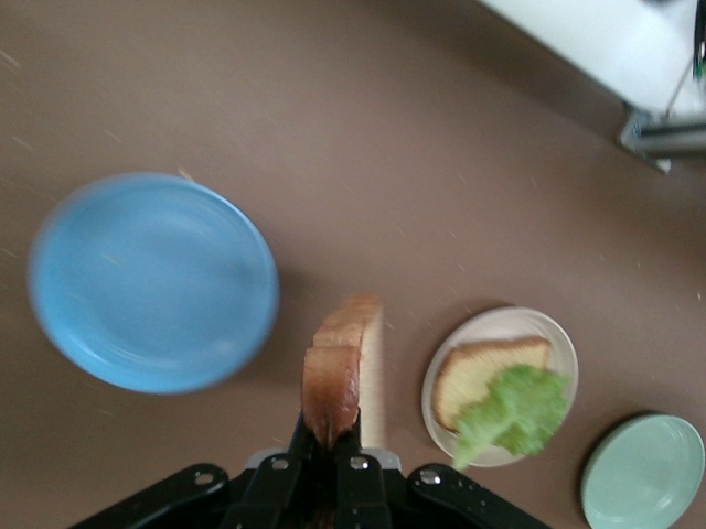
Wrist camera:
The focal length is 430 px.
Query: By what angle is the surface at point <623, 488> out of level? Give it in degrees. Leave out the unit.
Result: 1
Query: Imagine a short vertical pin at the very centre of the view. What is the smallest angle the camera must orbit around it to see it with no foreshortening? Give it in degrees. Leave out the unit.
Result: 72
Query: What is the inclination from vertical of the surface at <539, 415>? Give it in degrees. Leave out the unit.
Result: 81
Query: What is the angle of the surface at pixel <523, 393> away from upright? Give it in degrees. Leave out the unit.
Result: 70
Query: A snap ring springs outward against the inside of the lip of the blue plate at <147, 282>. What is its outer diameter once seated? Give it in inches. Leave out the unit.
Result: 7.4
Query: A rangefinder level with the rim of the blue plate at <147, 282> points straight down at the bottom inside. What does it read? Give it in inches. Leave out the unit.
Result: 0.7
